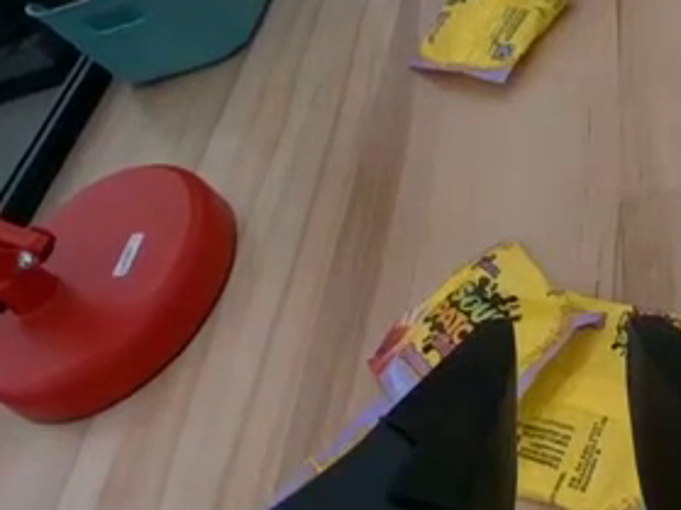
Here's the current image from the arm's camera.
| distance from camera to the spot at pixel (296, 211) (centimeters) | 41.9 |
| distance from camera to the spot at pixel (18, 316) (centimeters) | 43.2 |
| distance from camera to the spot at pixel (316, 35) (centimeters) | 51.9 |
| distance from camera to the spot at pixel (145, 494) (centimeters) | 35.6 |
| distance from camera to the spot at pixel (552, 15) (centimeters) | 39.7 |
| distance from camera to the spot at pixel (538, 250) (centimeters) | 32.2 |
